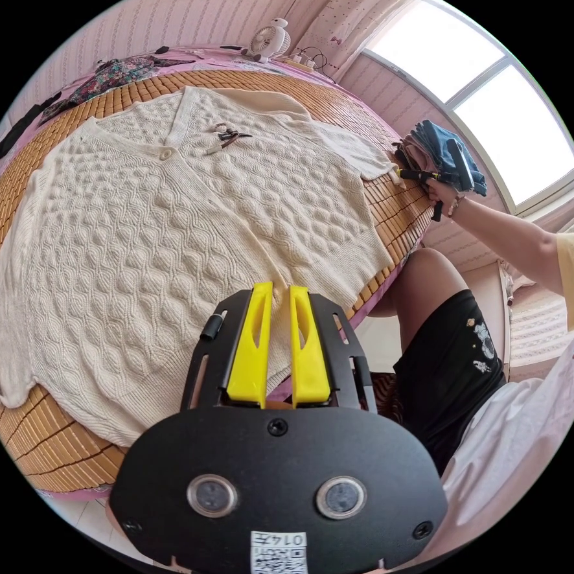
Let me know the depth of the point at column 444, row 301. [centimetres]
Somewhere near 30.4cm.
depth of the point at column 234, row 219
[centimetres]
The point at column 234, row 219 sits about 22.0cm away.
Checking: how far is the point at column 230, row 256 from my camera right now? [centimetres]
The point at column 230, row 256 sits about 20.6cm away.
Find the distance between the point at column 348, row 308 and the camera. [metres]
Approximately 0.239m.
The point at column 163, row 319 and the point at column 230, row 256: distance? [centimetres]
About 10.4cm, straight-line.
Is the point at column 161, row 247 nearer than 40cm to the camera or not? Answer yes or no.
yes
